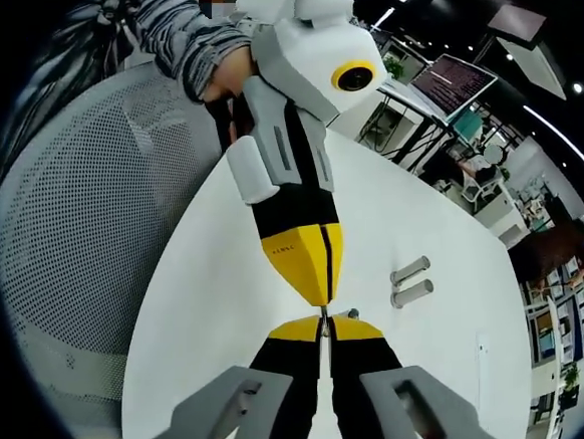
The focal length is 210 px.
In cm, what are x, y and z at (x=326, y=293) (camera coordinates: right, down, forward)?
(1.8, 3.9, 10.6)

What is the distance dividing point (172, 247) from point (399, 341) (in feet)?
1.02

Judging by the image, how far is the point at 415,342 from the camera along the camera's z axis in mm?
233

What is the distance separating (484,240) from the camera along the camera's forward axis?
20.84 inches

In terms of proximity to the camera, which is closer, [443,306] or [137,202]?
[137,202]

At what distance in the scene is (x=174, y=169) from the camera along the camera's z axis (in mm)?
248

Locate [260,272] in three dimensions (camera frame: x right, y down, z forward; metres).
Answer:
(-0.036, 0.059, 0.232)

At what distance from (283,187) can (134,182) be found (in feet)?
0.65

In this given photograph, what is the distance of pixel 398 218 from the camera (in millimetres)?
382

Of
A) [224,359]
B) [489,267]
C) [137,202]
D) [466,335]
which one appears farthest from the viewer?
[489,267]

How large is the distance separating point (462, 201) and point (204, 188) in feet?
11.50

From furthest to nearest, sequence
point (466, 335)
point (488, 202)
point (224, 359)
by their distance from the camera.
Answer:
1. point (488, 202)
2. point (466, 335)
3. point (224, 359)

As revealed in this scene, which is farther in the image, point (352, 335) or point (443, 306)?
point (443, 306)

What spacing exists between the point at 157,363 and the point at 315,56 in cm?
26.5

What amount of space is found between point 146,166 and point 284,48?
0.20 meters

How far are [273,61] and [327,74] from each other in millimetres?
32

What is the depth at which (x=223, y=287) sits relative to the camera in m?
0.21

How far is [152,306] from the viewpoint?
0.17m

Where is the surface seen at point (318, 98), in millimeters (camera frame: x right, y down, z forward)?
(16, -78, 122)

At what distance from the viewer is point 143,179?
0.661 ft

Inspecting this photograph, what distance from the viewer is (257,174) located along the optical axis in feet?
0.30

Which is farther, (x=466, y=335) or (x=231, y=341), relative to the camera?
(x=466, y=335)

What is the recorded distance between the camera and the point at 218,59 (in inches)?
4.12
